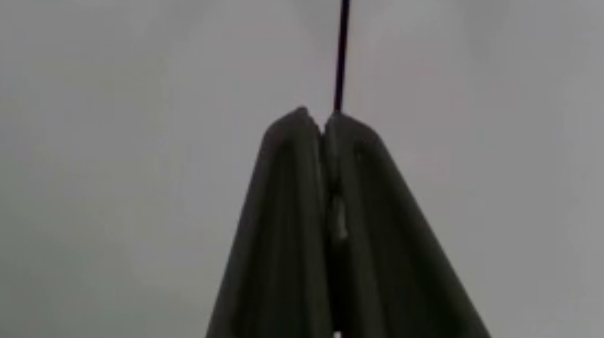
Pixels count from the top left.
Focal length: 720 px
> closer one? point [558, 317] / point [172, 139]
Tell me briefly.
Point [172, 139], I think.
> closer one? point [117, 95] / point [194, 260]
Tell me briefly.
Point [117, 95], I think.
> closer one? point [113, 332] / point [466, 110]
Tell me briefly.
Point [466, 110], I think.
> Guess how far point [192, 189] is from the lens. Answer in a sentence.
I'd say 47.0 cm.
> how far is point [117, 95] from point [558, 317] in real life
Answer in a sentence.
The distance is about 36.5 cm.
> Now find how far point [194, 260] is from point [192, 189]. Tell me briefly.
approx 7.8 cm
